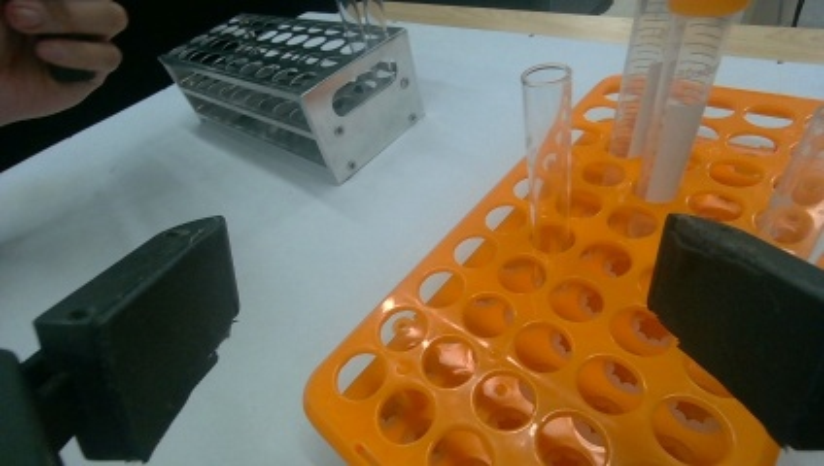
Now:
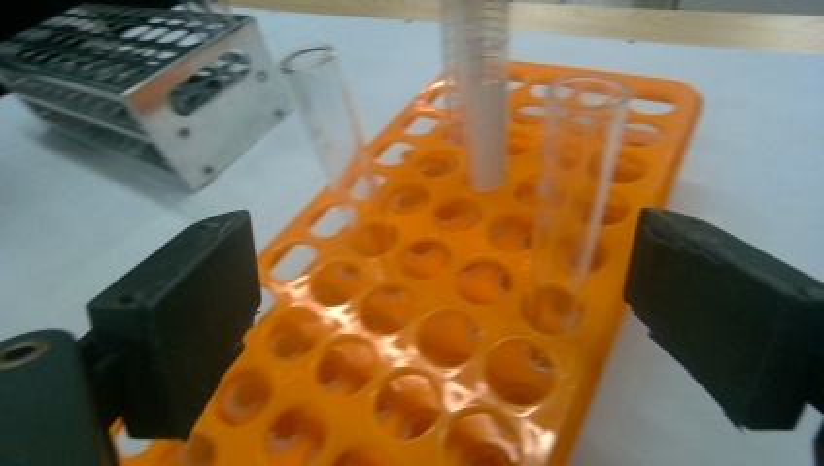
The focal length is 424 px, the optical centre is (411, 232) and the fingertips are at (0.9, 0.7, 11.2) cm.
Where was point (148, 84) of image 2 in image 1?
[319, 87]
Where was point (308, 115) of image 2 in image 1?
[526, 125]
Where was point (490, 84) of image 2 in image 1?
[687, 104]
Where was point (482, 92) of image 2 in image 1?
[678, 111]
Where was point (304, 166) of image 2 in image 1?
[438, 166]
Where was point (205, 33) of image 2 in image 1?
[363, 43]
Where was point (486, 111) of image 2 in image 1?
[679, 128]
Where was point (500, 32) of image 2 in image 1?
[711, 57]
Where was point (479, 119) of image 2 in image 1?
[669, 135]
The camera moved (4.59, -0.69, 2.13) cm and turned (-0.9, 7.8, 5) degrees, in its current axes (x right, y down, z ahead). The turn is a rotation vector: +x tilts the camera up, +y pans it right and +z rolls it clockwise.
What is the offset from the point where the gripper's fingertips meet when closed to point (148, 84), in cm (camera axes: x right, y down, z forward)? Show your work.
Match in image 1: (319, 87)
Lens distortion: small
With the camera's turn undone = (319, 87) rotated by (0.9, -7.8, -5) degrees = (242, 85)
Disparity in x = 242 - 148 = 94 px
Pixels from centre = 242 - 411 = -169 px
Depth = (focal length × move right - pixels from centre × move ahead) / disparity = (424 × 4.59 - (-169) × 2.13) / 94 = (1946.16 - (-359.97)) / 94 = 2306.13 / 94 = 24.5 cm
Right of the camera ≈ -15.3 cm
Down from the camera ≈ -8.7 cm
From the fingertips = (right, down, depth) - fingertips = (-15.3, -8.7, 24.5) - (0.9, 0.7, 11.2) = (-16.2, -9.4, 13.3) cm
Would closing now pinch that exact spot? no
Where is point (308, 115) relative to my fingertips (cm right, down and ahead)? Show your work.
Match in image 1: (526, 125)
Lens distortion: small
With the camera's turn undone = (526, 125) rotated by (0.9, -7.8, -5) degrees = (457, 114)
Disparity in x = 457 - 308 = 149 px
Pixels from centre = 457 - 411 = 46 px
Depth = (focal length × move right - pixels from centre × move ahead) / disparity = (424 × 4.59 - 46 × 2.13) / 149 = (1946.16 - 97.98) / 149 = 1848.18 / 149 = 12.4 cm
Right of the camera = (x - centre x) × depth / focal length = (308 - 411) × 12.4 / 424 = -3.0 cm
Down from the camera = (y - centre y) × depth / focal length = (115 - 232) × 12.4 / 424 = -3.4 cm
From the fingertips = (right, down, depth) - fingertips = (-3.0, -3.4, 12.4) - (0.9, 0.7, 11.2) = (-3.9, -4.1, 1.2) cm
Would closing now pinch that exact spot? no
